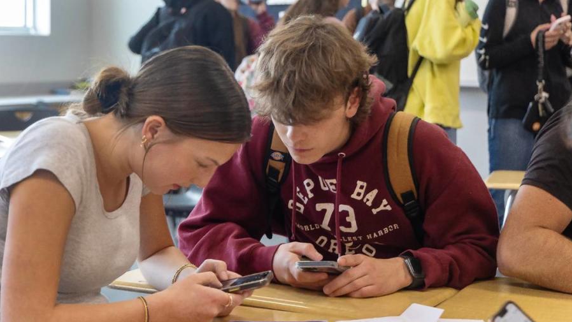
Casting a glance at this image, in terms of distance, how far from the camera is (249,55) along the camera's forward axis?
199 inches

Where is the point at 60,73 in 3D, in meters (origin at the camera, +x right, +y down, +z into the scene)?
(-2.18, -0.85, 7.38)

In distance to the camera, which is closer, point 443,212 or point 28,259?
point 28,259

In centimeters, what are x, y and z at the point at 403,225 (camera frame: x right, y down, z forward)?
(30, 16, 193)

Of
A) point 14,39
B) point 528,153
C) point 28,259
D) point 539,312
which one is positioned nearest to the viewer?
point 28,259

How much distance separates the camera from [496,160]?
3.99 meters

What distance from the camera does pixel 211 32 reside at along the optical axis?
465cm

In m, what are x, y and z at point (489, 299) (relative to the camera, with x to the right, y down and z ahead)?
(0.46, 0.31, 1.73)

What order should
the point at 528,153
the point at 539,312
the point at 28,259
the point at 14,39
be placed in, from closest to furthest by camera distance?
the point at 28,259, the point at 539,312, the point at 528,153, the point at 14,39

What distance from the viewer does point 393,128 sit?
6.27 feet

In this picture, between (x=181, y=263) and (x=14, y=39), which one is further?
(x=14, y=39)

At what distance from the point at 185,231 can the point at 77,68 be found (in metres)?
5.86

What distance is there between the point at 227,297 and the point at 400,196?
56 cm

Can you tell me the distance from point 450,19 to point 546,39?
1.61ft

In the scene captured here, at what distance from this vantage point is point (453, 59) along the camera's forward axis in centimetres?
395

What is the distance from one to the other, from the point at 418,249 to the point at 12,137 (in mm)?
2922

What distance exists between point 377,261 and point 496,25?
2.54 metres

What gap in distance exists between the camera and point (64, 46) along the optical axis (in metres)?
7.40

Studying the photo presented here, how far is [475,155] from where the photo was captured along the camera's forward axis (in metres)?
5.85

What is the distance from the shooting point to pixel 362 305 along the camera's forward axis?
5.44ft

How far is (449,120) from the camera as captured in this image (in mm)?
4041

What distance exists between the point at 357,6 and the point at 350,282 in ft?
15.1

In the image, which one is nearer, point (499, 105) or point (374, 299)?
point (374, 299)
